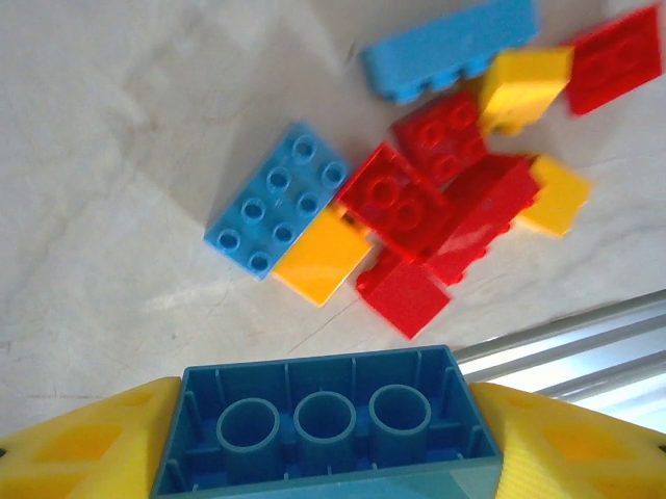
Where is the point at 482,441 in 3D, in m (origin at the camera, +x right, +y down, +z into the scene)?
(0.031, 0.038, 0.080)

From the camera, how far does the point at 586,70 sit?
7.05 inches

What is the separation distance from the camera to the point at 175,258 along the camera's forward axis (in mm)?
187

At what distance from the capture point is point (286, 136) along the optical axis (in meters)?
0.163

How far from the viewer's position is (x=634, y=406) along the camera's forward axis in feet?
0.952

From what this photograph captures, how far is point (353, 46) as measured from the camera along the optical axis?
17.5 cm

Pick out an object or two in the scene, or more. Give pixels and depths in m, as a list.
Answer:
- blue eight-stud lego (277,200): 0.169 m

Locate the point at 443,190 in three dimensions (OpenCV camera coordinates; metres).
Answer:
(0.055, -0.028, 0.193)

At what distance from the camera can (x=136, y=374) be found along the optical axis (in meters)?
0.201

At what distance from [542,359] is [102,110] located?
27.7 cm

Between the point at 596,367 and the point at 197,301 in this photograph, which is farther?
the point at 596,367

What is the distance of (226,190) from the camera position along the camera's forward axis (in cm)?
18.3

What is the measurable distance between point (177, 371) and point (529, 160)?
20.4cm

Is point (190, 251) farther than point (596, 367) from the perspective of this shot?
No

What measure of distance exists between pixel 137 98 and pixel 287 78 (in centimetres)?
6.2

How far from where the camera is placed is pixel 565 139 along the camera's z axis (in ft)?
0.696

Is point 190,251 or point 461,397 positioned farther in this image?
point 190,251

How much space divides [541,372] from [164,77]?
27.1 cm
